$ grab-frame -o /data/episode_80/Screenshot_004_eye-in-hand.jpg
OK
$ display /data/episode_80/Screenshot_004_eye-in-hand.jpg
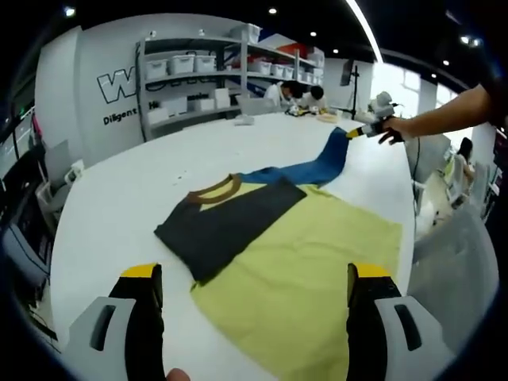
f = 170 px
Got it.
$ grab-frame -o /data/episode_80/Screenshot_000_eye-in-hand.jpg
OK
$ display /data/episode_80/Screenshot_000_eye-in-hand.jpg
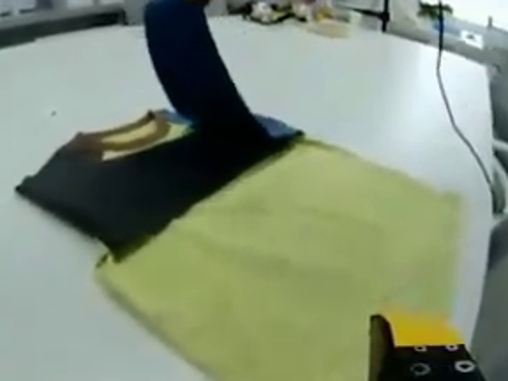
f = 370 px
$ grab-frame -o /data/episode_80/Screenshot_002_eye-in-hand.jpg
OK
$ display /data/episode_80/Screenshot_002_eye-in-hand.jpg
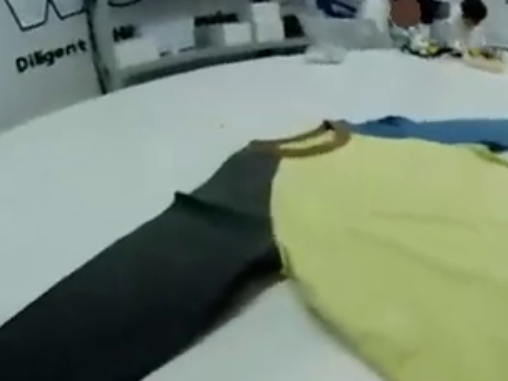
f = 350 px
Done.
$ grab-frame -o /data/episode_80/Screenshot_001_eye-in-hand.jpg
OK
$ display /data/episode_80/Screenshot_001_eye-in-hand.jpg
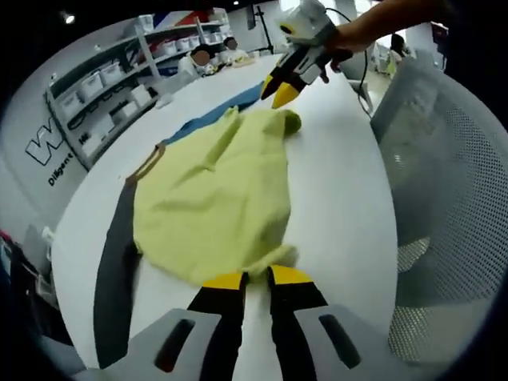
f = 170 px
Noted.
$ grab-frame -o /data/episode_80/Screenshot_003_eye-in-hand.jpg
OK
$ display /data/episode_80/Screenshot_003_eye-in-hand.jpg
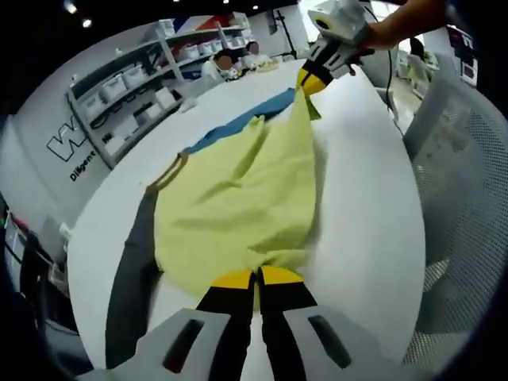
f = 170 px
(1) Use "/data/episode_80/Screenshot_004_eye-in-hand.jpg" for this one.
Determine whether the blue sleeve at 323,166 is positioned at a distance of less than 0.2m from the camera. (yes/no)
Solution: no
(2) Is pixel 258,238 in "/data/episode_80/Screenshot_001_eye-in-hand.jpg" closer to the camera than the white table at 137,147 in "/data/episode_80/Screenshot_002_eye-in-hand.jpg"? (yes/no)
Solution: yes
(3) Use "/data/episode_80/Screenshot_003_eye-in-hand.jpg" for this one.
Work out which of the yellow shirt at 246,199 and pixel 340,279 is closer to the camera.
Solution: pixel 340,279
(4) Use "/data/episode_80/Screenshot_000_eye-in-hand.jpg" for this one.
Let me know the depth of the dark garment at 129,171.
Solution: 0.382m
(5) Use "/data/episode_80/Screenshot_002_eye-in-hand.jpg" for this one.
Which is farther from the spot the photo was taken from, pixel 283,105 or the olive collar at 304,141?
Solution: pixel 283,105
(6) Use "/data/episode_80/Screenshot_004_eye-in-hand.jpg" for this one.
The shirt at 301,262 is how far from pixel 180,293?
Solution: 0.187m
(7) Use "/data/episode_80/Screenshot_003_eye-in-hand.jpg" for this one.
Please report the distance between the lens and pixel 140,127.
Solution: 1.674m
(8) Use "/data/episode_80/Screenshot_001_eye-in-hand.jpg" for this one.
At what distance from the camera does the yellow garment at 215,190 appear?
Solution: 0.218m
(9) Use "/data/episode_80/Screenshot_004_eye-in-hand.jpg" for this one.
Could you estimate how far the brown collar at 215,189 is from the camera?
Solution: 0.392m
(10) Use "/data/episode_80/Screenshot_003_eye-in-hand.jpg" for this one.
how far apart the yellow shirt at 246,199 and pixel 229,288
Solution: 0.142m
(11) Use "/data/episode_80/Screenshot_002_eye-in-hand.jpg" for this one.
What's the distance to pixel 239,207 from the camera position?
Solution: 0.298m
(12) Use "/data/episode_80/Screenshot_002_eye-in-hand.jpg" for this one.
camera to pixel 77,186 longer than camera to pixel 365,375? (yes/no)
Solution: yes
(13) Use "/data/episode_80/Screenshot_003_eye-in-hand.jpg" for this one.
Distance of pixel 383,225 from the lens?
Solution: 0.142m
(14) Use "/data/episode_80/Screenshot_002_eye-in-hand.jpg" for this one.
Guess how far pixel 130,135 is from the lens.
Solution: 0.546m
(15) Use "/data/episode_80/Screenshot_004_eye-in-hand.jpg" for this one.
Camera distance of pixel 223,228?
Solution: 0.291m
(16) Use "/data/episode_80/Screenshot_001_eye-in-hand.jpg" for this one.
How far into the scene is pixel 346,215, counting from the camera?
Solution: 0.163m
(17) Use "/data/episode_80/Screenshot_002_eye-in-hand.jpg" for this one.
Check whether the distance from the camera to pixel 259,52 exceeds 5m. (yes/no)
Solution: no
